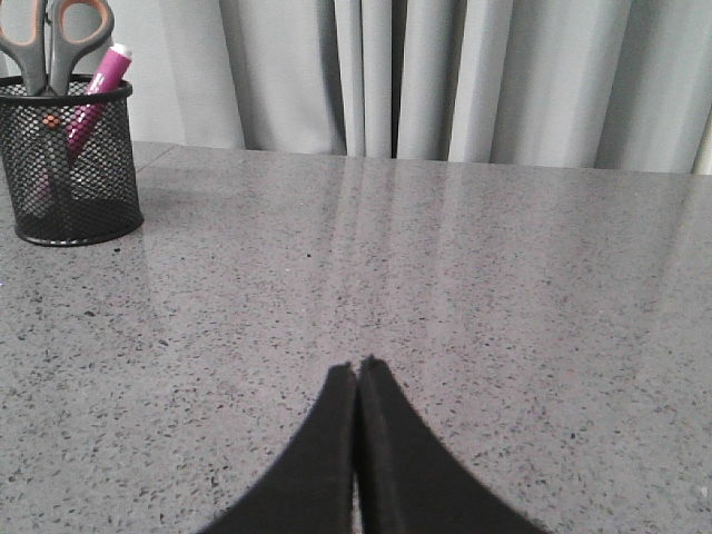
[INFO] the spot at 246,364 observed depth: 259 mm
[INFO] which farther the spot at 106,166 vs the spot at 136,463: the spot at 106,166
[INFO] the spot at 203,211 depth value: 438 mm
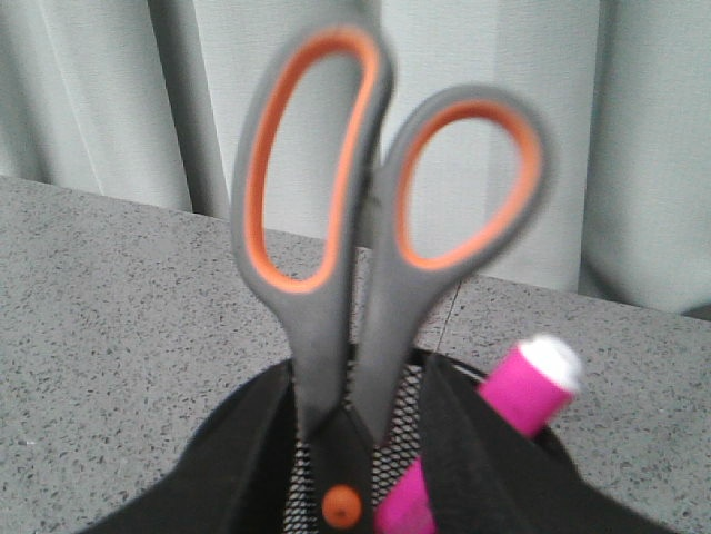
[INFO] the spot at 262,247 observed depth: 125 mm
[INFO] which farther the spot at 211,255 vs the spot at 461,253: the spot at 211,255
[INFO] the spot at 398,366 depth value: 109 mm
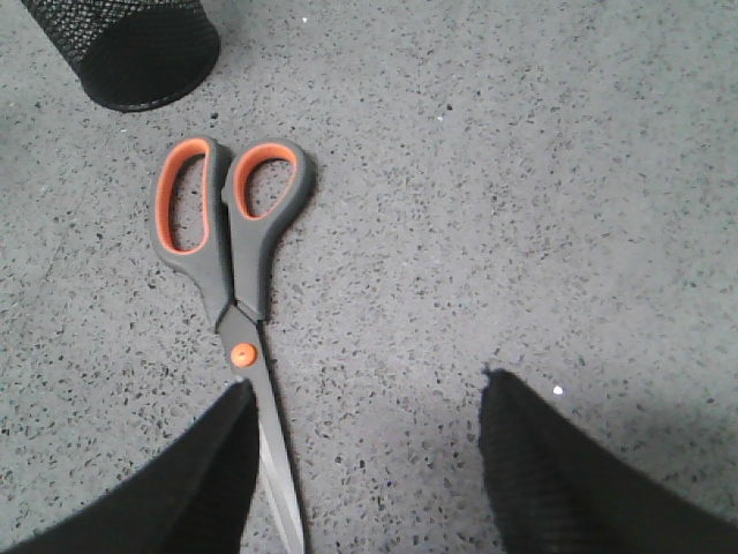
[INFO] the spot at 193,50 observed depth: 313 mm
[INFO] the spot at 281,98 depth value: 310 mm
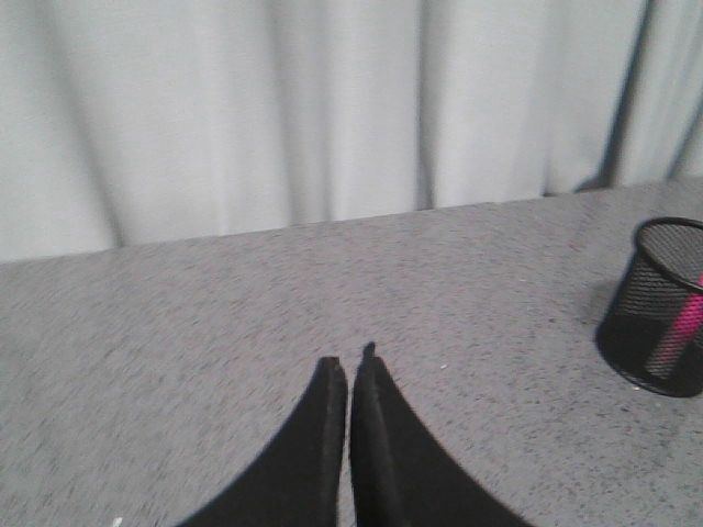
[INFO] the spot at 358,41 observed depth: 448 mm
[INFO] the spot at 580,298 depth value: 461 mm
